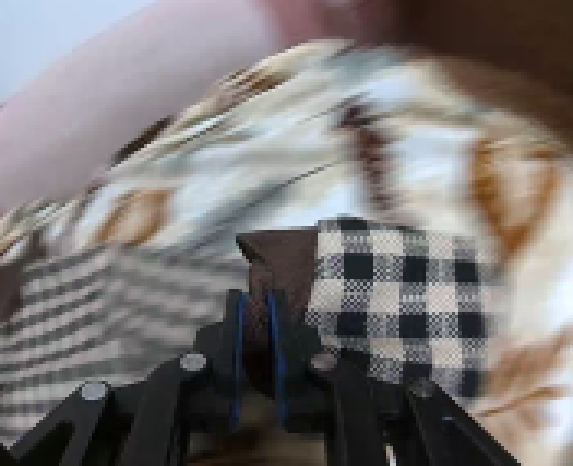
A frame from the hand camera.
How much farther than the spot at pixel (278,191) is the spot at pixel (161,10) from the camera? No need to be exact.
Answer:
Roughly 11 centimeters.
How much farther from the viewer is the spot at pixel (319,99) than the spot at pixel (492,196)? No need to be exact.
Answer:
Roughly 15 centimeters.
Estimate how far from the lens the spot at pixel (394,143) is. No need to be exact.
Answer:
Roughly 30 centimeters.
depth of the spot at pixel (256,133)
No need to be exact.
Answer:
Roughly 37 centimeters.
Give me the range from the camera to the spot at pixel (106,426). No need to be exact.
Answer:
Roughly 5 centimeters.
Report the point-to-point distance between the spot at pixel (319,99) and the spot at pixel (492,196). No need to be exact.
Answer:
Roughly 24 centimeters.
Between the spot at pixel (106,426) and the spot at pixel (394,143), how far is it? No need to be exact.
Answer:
Roughly 31 centimeters.
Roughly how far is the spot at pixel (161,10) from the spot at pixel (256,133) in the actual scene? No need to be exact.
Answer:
Roughly 32 centimeters.
